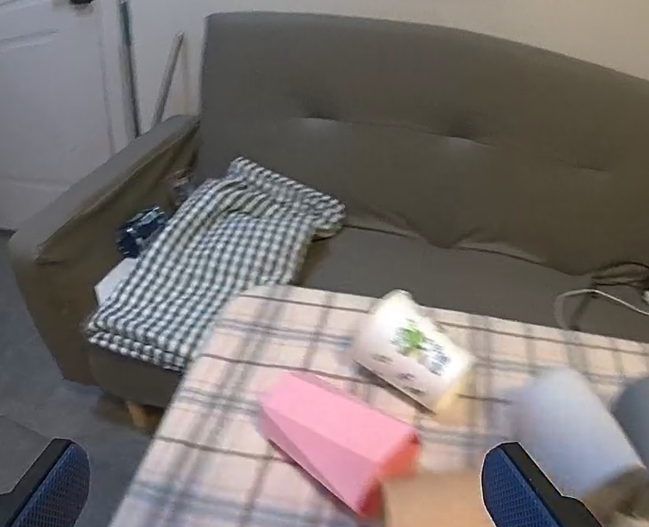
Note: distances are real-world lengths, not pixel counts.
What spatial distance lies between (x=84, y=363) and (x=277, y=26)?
30.39 inches

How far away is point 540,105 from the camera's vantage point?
0.856m

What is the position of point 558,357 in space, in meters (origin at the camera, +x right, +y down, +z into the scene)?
(0.227, 0.085, 0.419)

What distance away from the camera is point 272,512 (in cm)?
27.1

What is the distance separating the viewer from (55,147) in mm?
1312

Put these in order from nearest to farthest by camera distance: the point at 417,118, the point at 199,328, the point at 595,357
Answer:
the point at 595,357 < the point at 199,328 < the point at 417,118

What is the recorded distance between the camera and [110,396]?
37.04 inches

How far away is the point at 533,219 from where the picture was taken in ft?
3.056

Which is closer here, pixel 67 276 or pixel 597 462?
pixel 597 462

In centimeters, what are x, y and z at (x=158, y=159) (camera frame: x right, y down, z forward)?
(-34.6, -22.4, 95.9)

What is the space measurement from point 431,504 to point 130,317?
59.4cm

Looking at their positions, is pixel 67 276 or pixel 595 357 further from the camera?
pixel 67 276

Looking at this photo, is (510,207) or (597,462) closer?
(597,462)

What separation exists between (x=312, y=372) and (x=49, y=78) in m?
1.307

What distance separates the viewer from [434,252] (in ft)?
3.139

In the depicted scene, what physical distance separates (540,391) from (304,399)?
6.49 inches

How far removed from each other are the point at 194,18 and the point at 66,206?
578 mm

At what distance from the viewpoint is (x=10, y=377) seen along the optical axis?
95.8 centimetres

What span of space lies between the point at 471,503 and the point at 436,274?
70.3 cm

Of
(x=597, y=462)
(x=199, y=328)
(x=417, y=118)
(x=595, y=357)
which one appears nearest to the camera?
(x=597, y=462)

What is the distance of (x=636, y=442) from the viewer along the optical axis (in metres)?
0.279

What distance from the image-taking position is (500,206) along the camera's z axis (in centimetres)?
94.1

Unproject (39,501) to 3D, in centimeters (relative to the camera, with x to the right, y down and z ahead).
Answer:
(-5.5, 4.5, 7.2)
